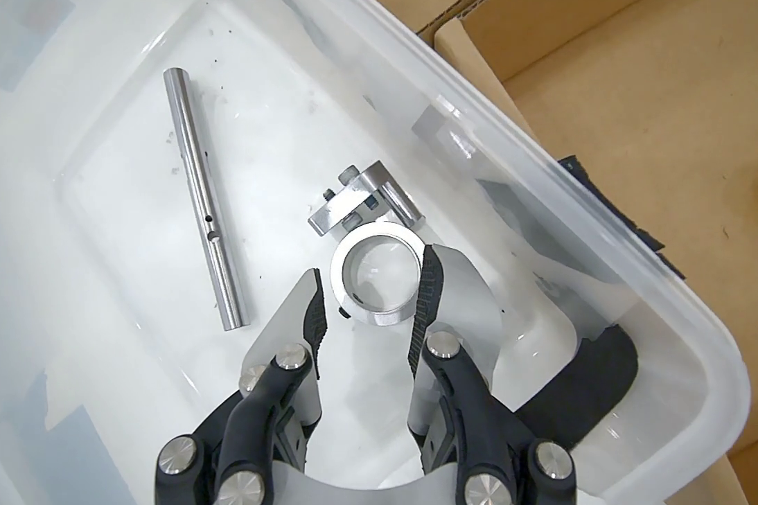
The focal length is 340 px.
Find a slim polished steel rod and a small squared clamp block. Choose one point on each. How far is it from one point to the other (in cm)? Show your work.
Slim polished steel rod: at (204, 197), depth: about 18.6 cm
Small squared clamp block: at (362, 197), depth: about 15.8 cm
Difference in the image plane: about 8.7 cm
Depth difference = 18.6 - 15.8 = 2.8 cm
Straight-line distance = sqrt(difference in the image plane^2 + depth difference^2) = sqrt(8.7^2 + 2.8^2) = 9.1 cm
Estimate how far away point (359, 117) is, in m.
0.166
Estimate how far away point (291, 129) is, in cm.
17.9
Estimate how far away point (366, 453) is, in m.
0.173
